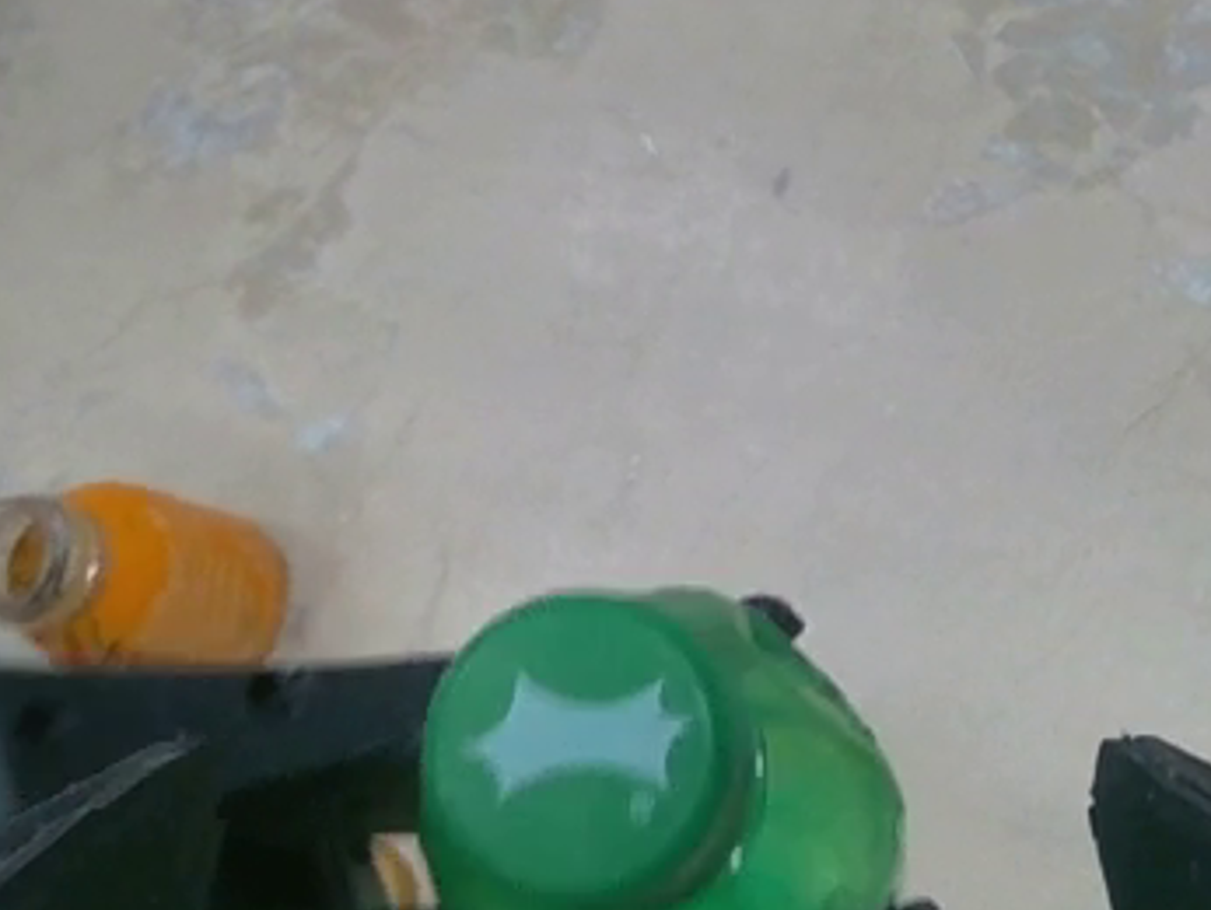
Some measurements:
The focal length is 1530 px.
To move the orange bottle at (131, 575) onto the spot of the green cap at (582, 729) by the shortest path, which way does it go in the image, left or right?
right
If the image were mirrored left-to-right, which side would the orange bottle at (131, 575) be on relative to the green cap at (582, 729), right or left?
right
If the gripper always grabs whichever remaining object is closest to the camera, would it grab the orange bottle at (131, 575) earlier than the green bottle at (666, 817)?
no
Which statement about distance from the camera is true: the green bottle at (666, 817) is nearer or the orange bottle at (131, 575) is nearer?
the green bottle is nearer
